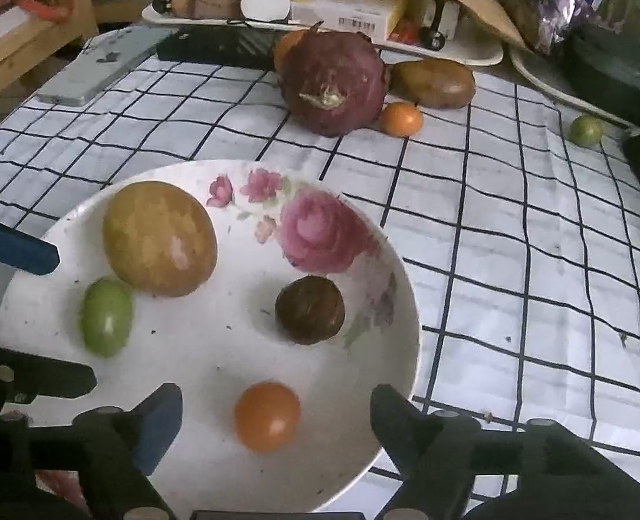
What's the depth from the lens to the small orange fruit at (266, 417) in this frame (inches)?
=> 6.4 inches.
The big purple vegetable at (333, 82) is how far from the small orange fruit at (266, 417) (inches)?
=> 8.3 inches.
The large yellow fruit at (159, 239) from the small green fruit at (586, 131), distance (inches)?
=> 14.0 inches.
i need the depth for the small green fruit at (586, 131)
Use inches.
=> 13.0 inches.
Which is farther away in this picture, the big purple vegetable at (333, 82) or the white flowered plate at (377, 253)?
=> The big purple vegetable.
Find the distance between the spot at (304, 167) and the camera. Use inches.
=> 11.6 inches.
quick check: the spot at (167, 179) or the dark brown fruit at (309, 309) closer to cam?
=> The dark brown fruit at (309, 309).
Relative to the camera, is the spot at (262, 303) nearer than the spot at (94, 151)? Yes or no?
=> Yes.
